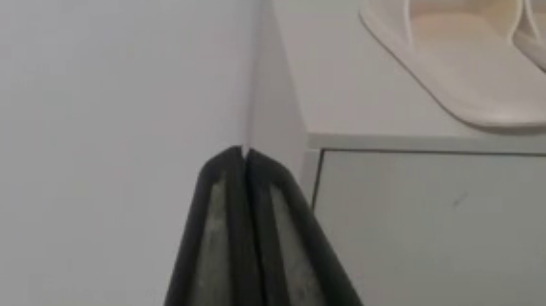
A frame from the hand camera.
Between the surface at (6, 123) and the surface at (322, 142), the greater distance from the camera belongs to the surface at (6, 123).
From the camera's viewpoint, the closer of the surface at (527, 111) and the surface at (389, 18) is the surface at (527, 111).
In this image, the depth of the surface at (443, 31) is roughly 15.7 inches.
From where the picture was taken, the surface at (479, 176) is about 13.5 inches away.
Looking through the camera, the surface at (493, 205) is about 14.0 inches away.
